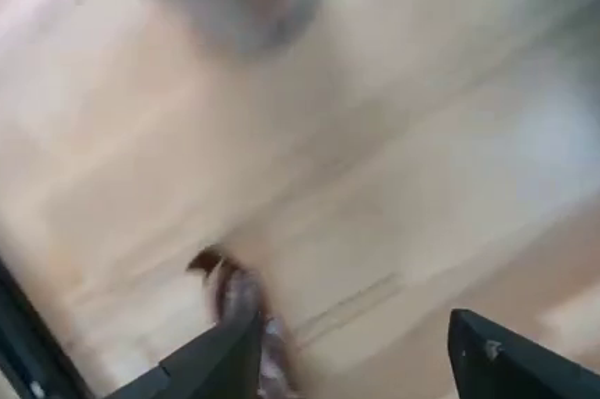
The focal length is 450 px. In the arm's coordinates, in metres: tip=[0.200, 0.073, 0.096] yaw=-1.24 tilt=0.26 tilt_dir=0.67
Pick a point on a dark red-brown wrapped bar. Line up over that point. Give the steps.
Dark red-brown wrapped bar: at (274, 371)
Going straight down, the gripper lands at: (361, 270)
Error right in the picture ≈ -0.040 m
Error up in the picture ≈ -0.045 m
Picture right, in the arm's axes = (cos(yaw), sin(yaw)) = (cos(-1.24), sin(-1.24)) = (0.325, -0.946)
Picture up, in the arm's axes = (-sin(yaw), cos(yaw)) = (0.946, 0.325)
Move = error right · picture right + error up · picture up = -0.040 · (0.325, -0.946) + (-0.045) · (0.946, 0.325) = (-0.056, 0.023) m
New position = tip + move = (0.200, 0.073) + (-0.056, 0.023) = (0.144, 0.096) m
Length of the move = √((-0.056)² + 0.023²) = 0.061 m
Already lined up (within 0.02 m)? 0.061 ≥ 0.02, so no
